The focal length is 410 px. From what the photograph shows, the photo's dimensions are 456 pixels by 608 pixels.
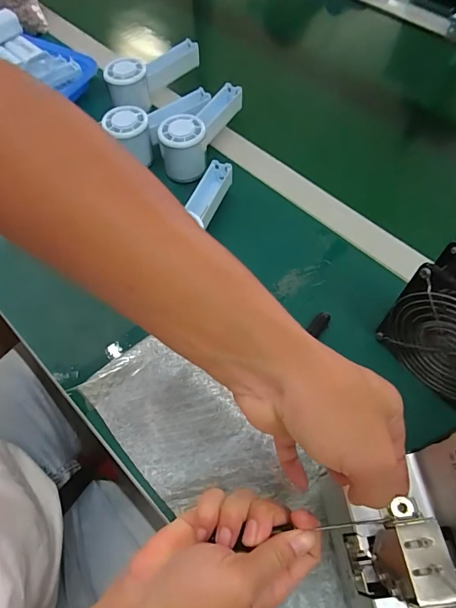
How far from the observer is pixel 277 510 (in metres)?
0.260

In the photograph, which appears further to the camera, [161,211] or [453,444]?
[453,444]

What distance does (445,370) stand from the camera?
362mm

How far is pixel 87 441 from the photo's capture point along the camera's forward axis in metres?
0.576

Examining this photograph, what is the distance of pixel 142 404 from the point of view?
37.2cm

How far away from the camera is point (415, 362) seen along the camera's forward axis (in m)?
0.386

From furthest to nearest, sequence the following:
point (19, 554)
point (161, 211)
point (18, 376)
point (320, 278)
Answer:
point (18, 376) > point (320, 278) > point (19, 554) > point (161, 211)

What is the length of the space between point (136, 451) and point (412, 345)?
26.9 cm

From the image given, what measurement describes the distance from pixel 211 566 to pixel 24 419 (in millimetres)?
377

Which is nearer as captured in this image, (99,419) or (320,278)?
(99,419)

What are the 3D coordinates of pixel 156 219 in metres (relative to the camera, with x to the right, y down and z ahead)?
(-0.035, -0.038, 0.197)

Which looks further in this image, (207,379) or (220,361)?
(207,379)

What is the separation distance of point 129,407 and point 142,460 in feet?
0.171

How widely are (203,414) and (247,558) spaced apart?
0.507 ft

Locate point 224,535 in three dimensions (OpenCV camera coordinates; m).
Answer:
(-0.003, 0.154, 0.251)

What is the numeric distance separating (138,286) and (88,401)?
8.96 inches

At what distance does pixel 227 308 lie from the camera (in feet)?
0.636

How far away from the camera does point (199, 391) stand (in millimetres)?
385

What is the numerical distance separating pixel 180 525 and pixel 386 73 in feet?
3.229

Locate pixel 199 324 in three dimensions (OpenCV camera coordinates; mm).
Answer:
(-15, 12, 198)

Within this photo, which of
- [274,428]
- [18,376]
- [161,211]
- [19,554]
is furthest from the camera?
[18,376]

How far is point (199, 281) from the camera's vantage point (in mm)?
196

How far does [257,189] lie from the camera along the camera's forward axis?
0.538 meters
